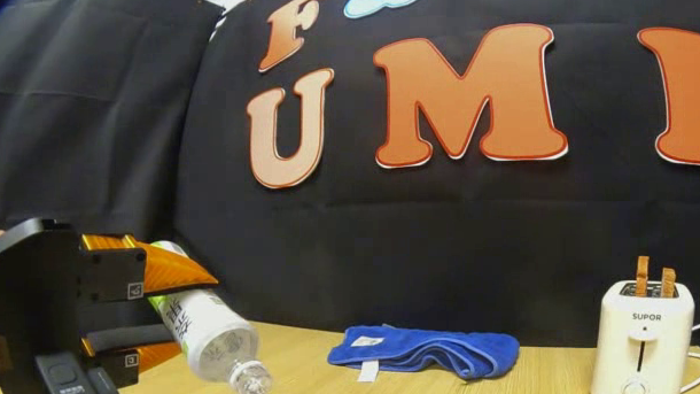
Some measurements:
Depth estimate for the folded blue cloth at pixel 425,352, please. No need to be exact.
Roughly 53 cm.
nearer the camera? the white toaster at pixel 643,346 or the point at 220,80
The white toaster at pixel 643,346, I think.
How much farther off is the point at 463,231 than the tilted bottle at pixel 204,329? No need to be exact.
About 41 cm further away.
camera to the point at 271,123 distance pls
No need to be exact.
Close to 96 cm.
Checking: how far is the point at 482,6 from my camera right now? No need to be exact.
The depth is 66 cm.
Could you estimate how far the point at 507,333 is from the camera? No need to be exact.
Around 58 cm.
